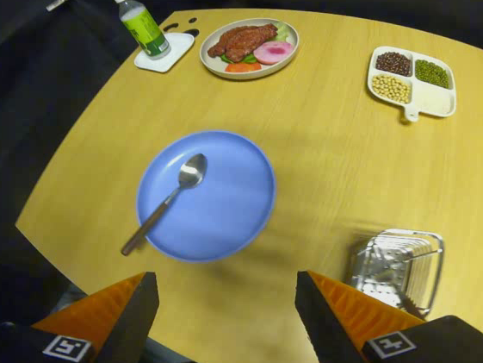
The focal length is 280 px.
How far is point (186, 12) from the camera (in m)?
0.712
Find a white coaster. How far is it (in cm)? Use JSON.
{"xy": [182, 40], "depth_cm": 59.7}
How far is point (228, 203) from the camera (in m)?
0.375
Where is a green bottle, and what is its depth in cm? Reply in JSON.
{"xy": [136, 16], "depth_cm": 47.9}
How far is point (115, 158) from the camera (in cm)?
47.7
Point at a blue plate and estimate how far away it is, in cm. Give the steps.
Position in the image: (212, 222)
Opposite edges: (160, 219), (270, 164)
Apparent size = sqrt((270 - 160)**2 + (219 - 164)**2) = 123 px
Physical size ~ 17.7 cm
Depth = focal length * physical size / apparent size = 280 * 17.7 / 123 = 40.3 cm
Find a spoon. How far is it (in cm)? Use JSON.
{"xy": [193, 167], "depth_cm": 40.9}
